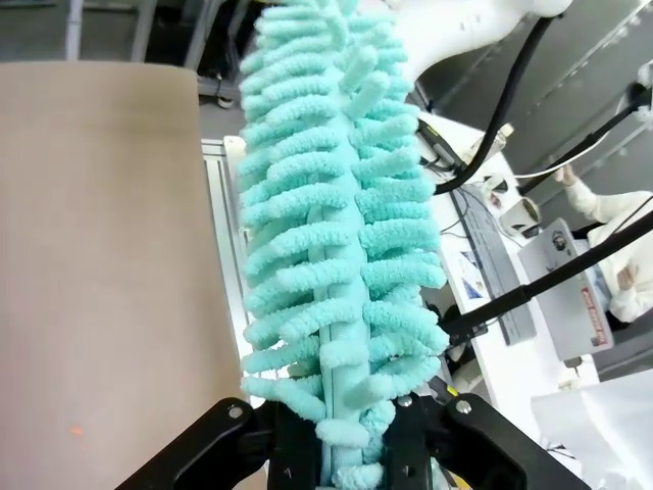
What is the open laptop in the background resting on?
A white desk

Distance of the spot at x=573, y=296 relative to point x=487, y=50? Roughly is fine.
1819 millimetres.

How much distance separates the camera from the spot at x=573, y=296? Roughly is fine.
779 millimetres.

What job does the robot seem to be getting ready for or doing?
Dusting or cleaning

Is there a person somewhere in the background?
Yes, on the right

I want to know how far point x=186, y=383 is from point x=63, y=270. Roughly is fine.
235 millimetres.

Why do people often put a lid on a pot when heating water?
A lid traps heat, so the water boils faster.

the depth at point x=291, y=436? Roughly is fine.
97 millimetres.

